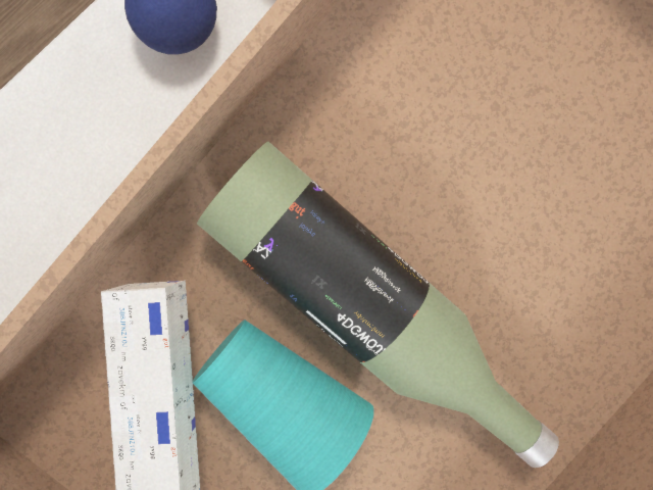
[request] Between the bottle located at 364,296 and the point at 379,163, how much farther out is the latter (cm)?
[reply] Approximately 6.8 centimeters.
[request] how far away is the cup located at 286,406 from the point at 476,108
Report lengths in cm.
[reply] Approximately 26.2 centimeters.
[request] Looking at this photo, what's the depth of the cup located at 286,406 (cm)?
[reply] Approximately 42.0 centimeters.
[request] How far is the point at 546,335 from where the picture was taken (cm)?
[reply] Approximately 50.2 centimeters.
